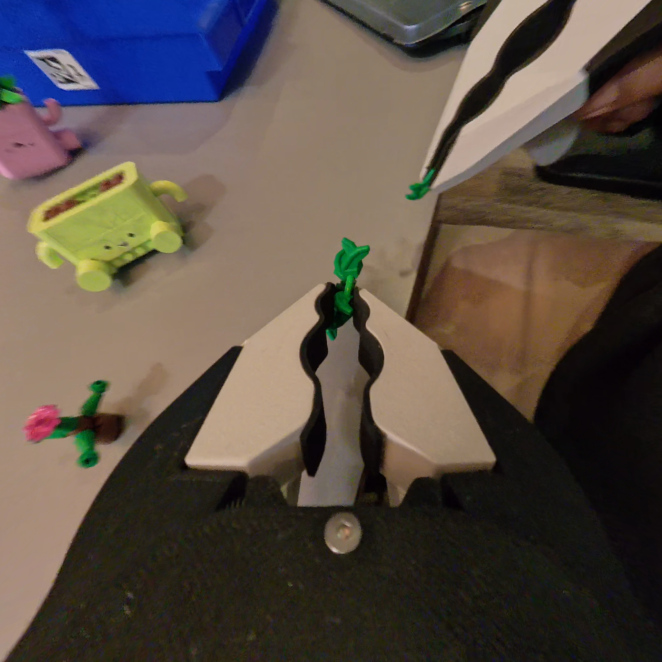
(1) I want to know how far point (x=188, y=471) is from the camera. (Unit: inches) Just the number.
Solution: 2.6
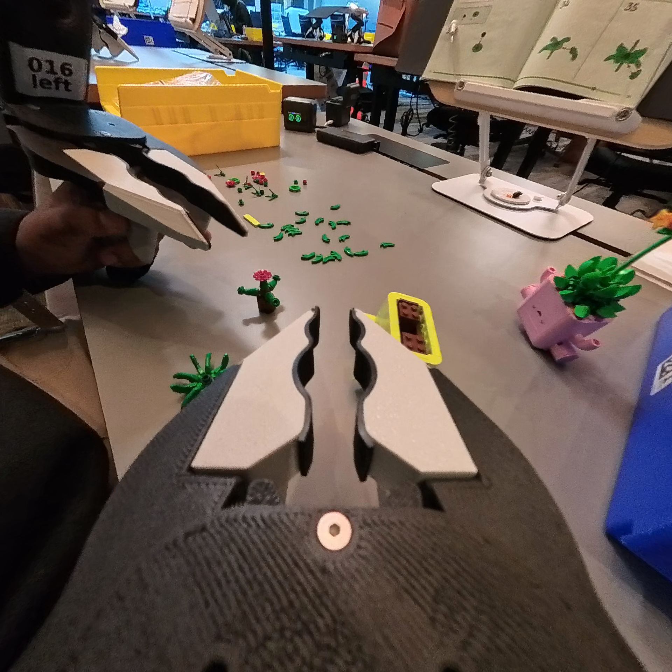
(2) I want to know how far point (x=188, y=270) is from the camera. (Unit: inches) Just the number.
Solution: 11.5
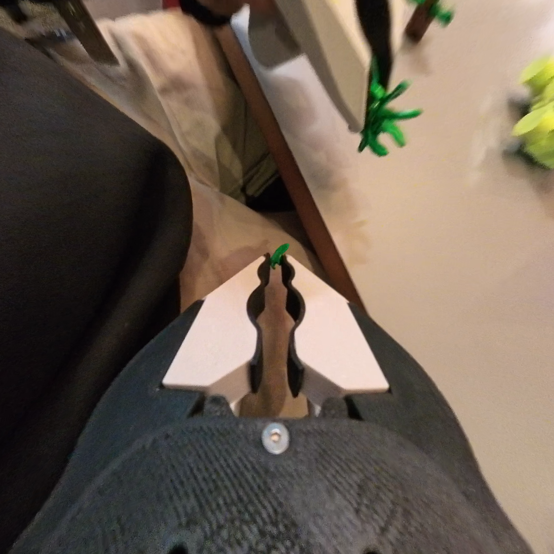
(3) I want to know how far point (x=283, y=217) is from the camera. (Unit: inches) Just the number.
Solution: 8.3
